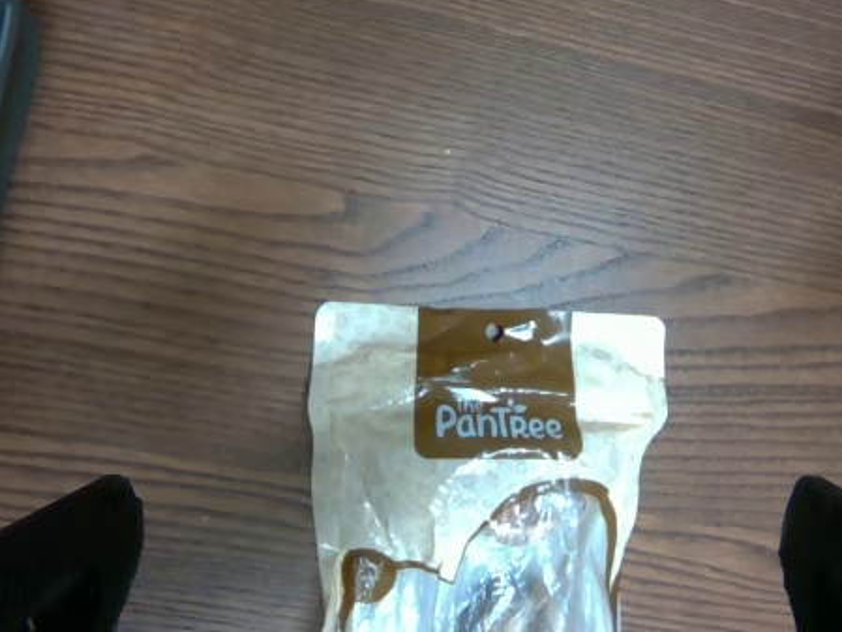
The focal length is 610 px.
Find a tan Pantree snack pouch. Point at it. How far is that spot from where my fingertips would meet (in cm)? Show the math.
Where the fingertips would meet: at (446, 511), depth: about 9.5 cm
Tan Pantree snack pouch: at (490, 409), depth: about 25.2 cm
Forward = object depth - fingertip depth = 25.2 - 9.5 = 15.7 cm
Right of the fingertips: about 1.6 cm
Down from the fingertips: about 1.3 cm
Straight-line distance = sqrt(forward^2 + right^2 + down^2) = sqrt(15.7^2 + 1.6^2 + 1.3^2) = 15.8 cm
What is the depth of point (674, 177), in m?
0.291
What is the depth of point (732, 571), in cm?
28.7
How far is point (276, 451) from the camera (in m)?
0.257
